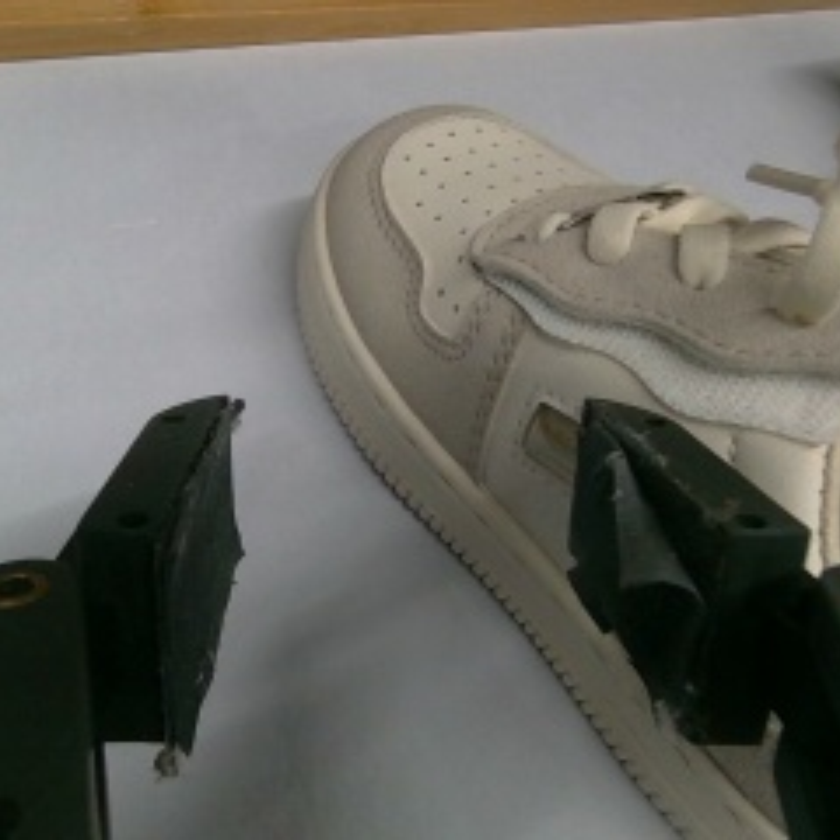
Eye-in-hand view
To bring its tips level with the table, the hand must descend 3 centimetres.
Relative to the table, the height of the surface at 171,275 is 0 centimetres.
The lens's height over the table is 13 centimetres.
